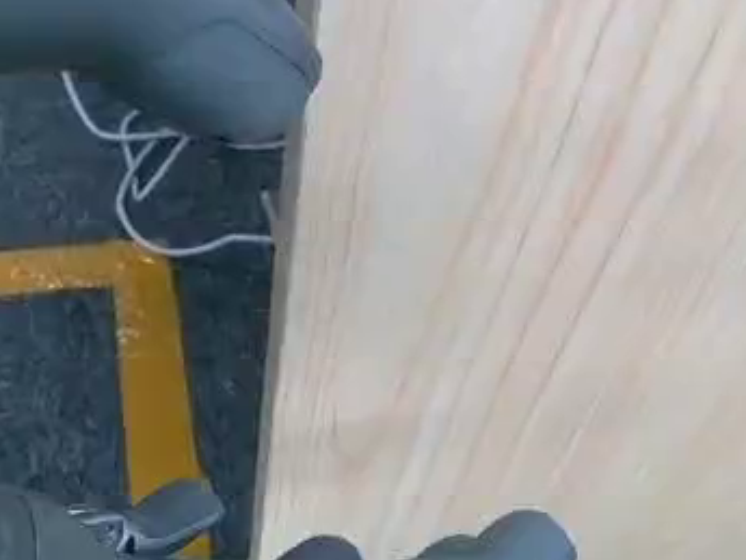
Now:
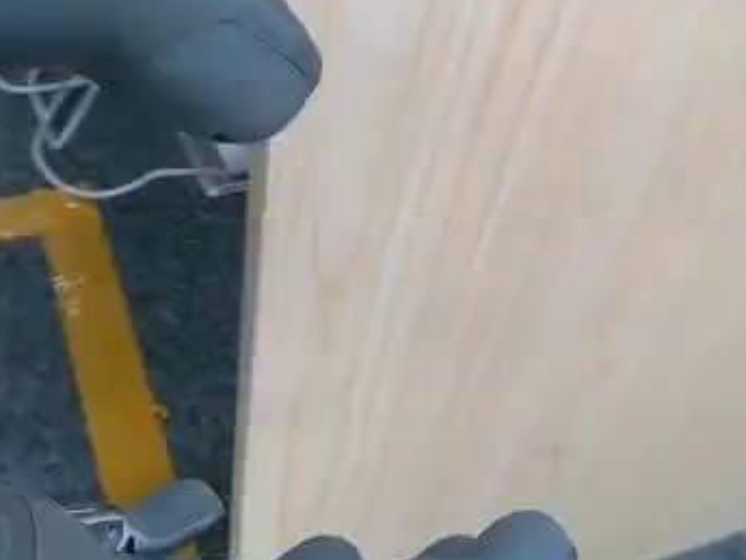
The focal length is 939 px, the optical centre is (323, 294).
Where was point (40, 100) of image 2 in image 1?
[129, 149]
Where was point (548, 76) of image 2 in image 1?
[619, 277]
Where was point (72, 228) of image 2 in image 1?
[143, 282]
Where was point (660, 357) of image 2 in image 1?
[732, 541]
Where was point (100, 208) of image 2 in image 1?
[173, 266]
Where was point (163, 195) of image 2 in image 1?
[236, 260]
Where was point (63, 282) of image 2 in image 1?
[126, 337]
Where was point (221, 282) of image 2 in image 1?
hidden
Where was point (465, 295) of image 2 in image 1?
[511, 476]
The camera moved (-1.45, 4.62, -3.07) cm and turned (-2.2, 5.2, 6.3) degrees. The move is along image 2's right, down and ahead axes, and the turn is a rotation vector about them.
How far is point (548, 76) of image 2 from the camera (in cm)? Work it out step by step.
Match in image 1: (619, 277)
Lens distortion: small
Without the rotation = (619, 277) rotated by (2.2, -5.2, -6.3) degrees = (523, 215)
Shift in y = 215 − 76 = 139 px
Pixels from centre = 215 − 294 = -79 px
Depth = (focal length × move down − pixels from centre × move ahead) / shift = (939 × 4.62 − (-79) × (-3.07)) / 139 = (4338.18 − 242.53) / 139 = 4095.65 / 139 = 29.5 cm
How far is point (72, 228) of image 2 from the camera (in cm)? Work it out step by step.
Match in image 1: (143, 282)
Lens distortion: small
Without the rotation = (143, 282) rotated by (2.2, -5.2, -6.3) degrees = (51, 270)
Shift in y = 270 − 228 = 42 px
Pixels from centre = 270 − 294 = -24 px
Depth = (focal length × move down − pixels from centre × move ahead) / shift = (939 × 4.62 − (-24) × (-3.07)) / 42 = (4338.18 − 73.68) / 42 = 4264.5 / 42 = 101.5 cm
